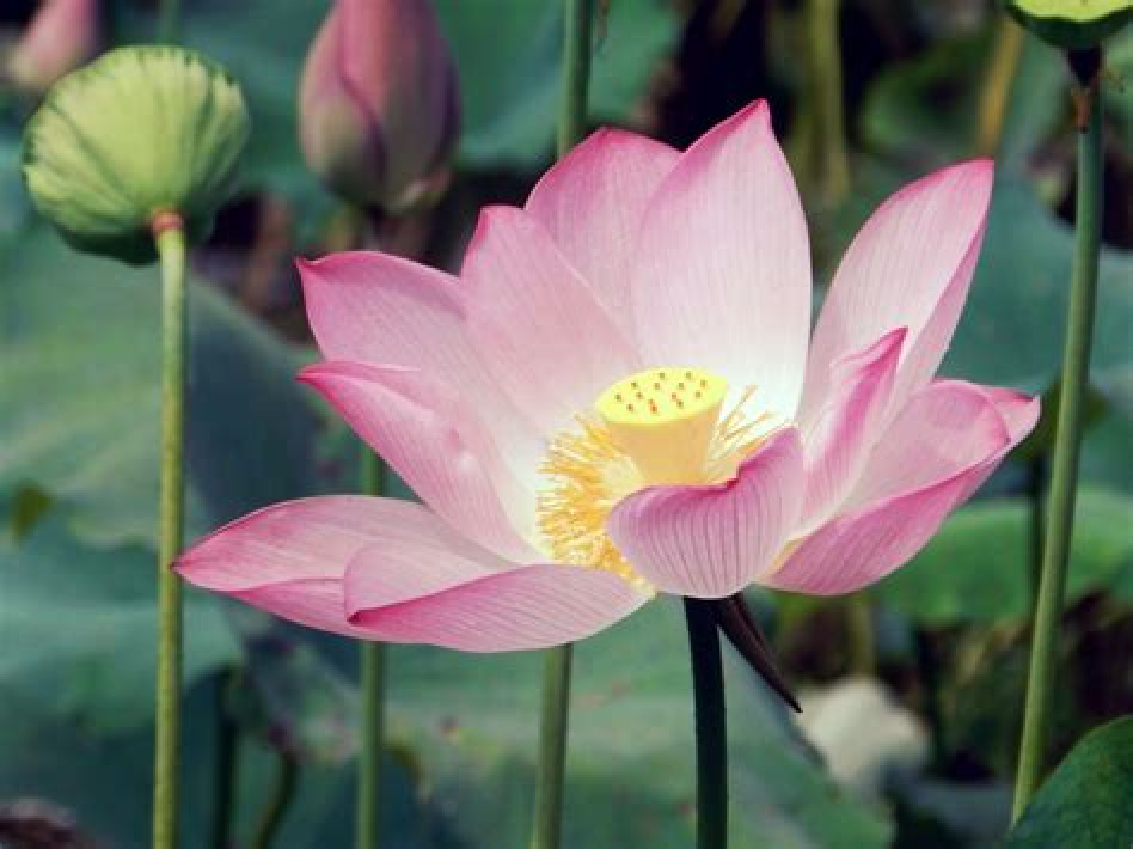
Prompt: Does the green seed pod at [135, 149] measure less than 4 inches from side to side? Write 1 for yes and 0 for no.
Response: 1

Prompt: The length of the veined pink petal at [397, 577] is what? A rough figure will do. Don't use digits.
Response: four inches

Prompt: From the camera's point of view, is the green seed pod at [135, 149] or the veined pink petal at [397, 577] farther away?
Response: the green seed pod

